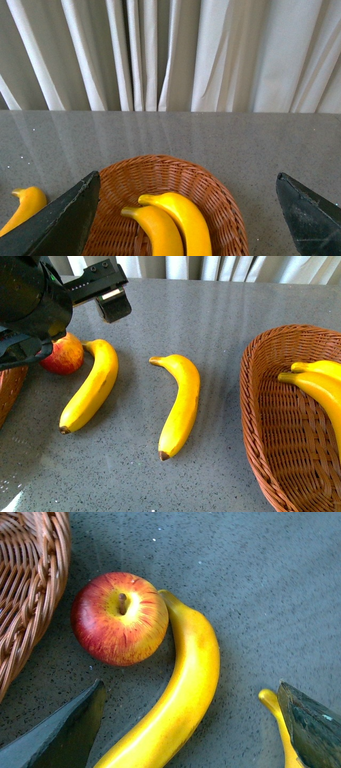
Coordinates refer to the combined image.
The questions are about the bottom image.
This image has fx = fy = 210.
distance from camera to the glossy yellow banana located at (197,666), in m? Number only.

0.174

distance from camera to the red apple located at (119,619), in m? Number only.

0.147

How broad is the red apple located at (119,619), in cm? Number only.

6.6

